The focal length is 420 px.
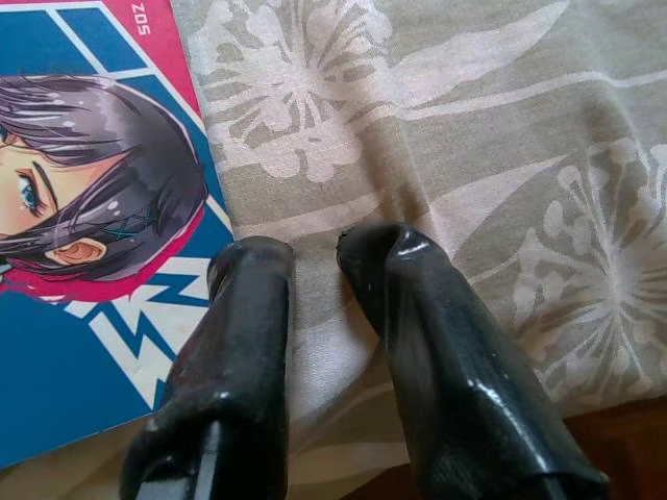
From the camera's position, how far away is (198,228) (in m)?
0.10

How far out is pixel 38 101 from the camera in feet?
0.32

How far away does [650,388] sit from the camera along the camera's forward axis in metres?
0.11

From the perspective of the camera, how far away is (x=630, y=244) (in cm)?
11.6

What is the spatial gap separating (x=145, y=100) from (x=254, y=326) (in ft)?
0.23

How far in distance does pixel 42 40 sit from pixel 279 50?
57mm

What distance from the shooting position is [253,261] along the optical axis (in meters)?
0.09

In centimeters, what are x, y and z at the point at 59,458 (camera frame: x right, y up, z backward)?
(-6.0, -4.7, -9.3)

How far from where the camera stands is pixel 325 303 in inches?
4.23

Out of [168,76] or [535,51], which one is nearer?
[168,76]

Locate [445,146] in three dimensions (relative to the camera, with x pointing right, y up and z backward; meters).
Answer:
(0.032, 0.028, -0.114)

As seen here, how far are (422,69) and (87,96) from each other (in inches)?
3.49

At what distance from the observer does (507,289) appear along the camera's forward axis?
0.11 m

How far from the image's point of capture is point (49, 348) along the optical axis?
8.9cm

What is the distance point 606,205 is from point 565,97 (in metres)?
0.03

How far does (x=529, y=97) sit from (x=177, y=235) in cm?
10.6

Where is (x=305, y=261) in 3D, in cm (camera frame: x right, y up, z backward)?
(-0.7, -0.4, -11.2)

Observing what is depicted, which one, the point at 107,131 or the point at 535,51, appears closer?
the point at 107,131

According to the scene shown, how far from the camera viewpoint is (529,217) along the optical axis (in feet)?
0.37
